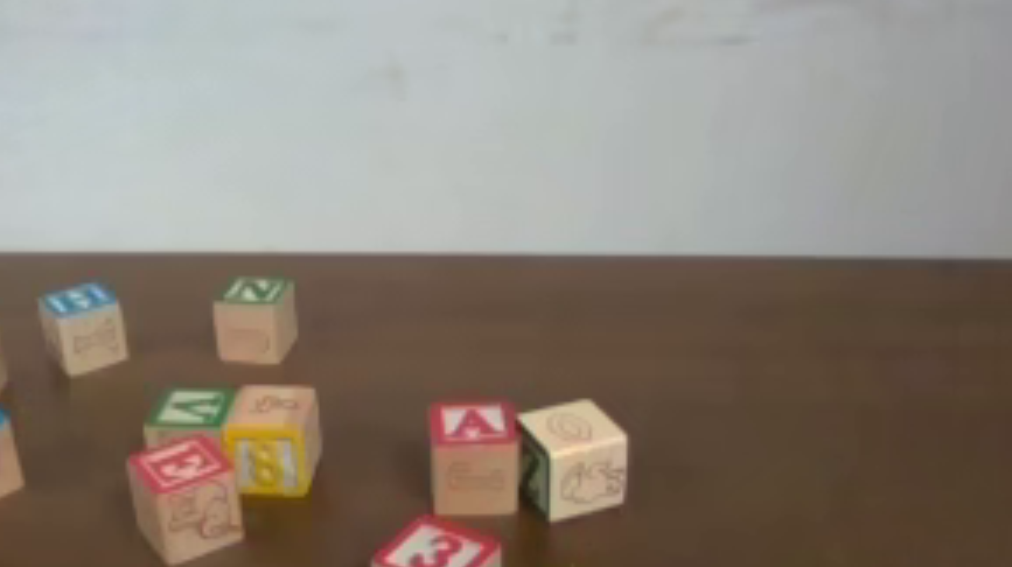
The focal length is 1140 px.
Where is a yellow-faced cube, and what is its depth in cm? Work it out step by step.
Location: (271, 432)
Edge pixels: (273, 386), (273, 495)
Size in the image = 495 − 386 = 109 px
Actual size ≈ 4.1 cm
Distance = focal length × actual size ÷ size in the image = 1140 × 4.1 ÷ 109 = 42.9 cm
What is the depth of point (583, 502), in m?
0.41
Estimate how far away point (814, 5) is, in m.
0.54
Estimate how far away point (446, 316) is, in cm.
56.0
